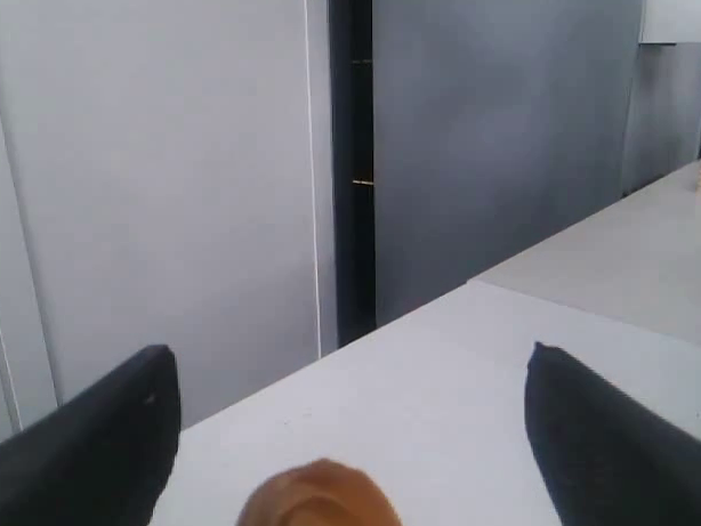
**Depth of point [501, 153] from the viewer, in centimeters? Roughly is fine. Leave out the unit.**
138

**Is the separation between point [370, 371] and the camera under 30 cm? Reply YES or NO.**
NO

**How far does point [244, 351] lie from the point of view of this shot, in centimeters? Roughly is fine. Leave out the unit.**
111

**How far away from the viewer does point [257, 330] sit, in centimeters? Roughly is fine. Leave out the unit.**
112

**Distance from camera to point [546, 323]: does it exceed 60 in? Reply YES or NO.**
NO

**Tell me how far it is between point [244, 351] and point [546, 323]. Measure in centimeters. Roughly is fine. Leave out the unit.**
60

